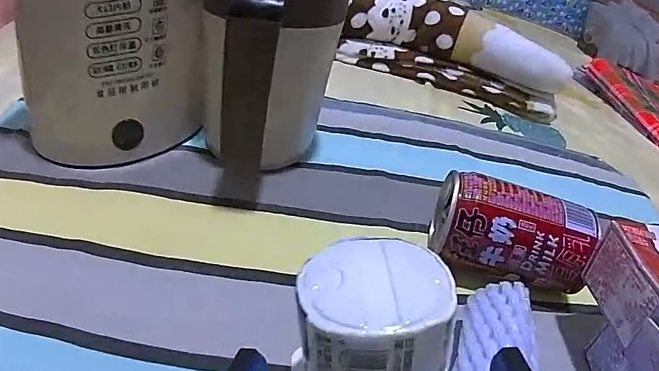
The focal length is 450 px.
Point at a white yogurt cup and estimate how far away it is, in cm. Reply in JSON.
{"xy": [377, 349], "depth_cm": 11.3}
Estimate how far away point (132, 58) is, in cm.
20.8
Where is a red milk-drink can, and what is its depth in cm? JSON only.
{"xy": [516, 239], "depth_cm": 21.6}
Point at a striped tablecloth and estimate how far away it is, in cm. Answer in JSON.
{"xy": [23, 283], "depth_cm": 16.2}
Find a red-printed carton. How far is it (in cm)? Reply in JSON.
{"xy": [658, 287], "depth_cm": 16.2}
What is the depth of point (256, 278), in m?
0.207
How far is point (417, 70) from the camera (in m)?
0.657
